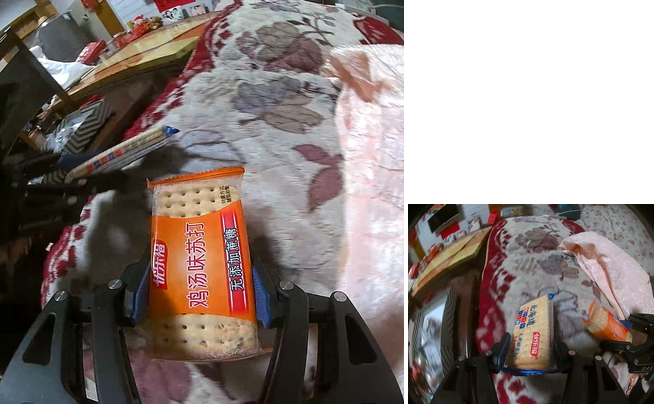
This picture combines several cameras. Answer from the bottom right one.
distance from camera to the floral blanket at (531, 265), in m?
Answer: It's roughly 0.249 meters from the lens.
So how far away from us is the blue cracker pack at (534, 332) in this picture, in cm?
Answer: 10.4 centimeters.
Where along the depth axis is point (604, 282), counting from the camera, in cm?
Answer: About 20.9 centimeters.
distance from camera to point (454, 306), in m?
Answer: 0.180 meters, roughly.
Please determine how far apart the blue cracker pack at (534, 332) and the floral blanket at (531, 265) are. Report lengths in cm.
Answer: Estimated: 20.9 centimeters.
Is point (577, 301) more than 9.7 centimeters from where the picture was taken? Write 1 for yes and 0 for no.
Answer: 1
